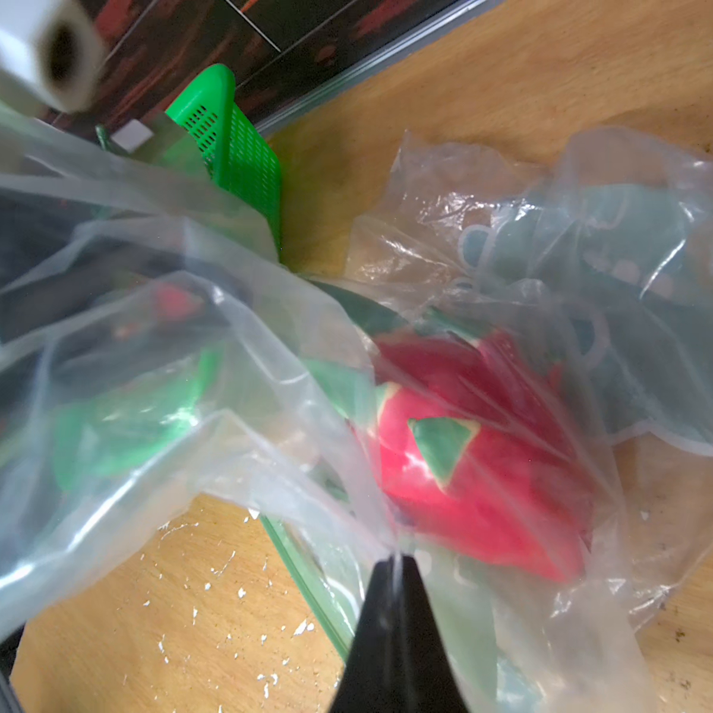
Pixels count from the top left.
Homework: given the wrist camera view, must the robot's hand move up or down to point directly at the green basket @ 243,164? up
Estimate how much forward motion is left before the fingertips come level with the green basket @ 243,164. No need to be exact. about 35 cm
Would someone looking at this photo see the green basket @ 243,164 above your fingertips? yes
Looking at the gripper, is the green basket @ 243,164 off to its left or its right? left
